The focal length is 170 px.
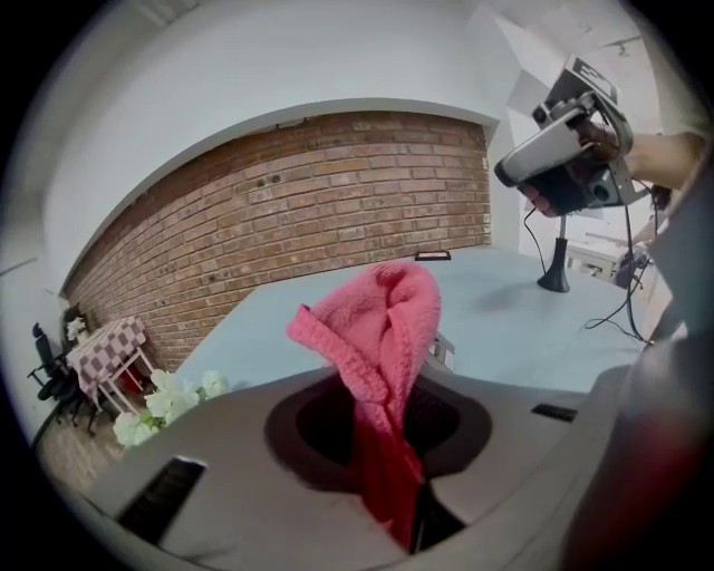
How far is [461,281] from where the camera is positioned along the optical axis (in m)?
0.464

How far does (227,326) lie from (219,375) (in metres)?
0.288

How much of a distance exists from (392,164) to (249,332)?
817 millimetres

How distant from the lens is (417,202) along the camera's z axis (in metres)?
0.720

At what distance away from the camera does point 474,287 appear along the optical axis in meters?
0.421

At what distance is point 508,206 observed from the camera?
2.133 feet

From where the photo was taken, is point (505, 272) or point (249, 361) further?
point (505, 272)

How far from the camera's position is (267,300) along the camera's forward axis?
548mm

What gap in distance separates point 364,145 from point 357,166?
103mm

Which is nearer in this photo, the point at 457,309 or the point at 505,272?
the point at 457,309

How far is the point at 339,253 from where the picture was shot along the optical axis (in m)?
0.750

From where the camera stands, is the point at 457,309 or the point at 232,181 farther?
the point at 232,181

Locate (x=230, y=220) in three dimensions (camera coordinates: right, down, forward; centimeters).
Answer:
(-61.3, -27.9, 62.1)

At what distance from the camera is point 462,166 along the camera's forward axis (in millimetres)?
679

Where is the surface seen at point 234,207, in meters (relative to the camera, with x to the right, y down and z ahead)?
(-0.583, -0.330, 0.607)

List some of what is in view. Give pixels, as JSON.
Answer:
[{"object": "cloth", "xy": [378, 336]}]

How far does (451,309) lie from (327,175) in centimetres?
68.0

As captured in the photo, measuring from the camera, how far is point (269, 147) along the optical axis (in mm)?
547
